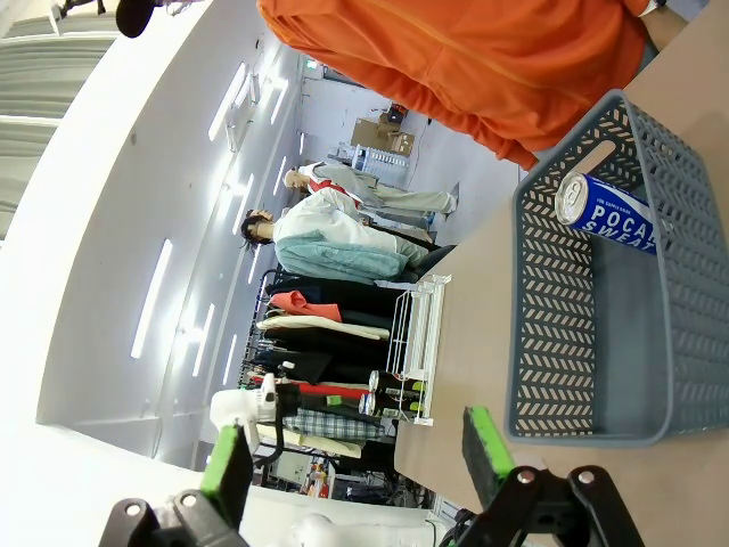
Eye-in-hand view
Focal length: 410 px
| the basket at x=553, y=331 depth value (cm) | 44 |
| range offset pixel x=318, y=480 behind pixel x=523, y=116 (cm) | 219 |
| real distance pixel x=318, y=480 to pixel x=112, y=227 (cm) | 229 |
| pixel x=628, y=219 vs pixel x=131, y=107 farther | pixel x=131, y=107 |
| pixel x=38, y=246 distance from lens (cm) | 168 |
